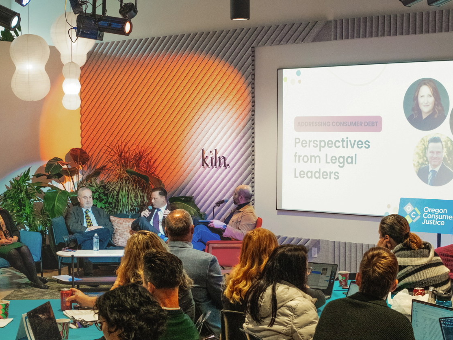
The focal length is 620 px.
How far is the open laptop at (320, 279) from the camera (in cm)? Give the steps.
Opposite edges: (326, 263), (326, 296)
Physical size ≈ 23.7 cm
Size in pixels = 296 - 263 = 33 px
Depth = focal length · physical size / size in pixels = 620 · 23.7 / 33 = 445.3 cm
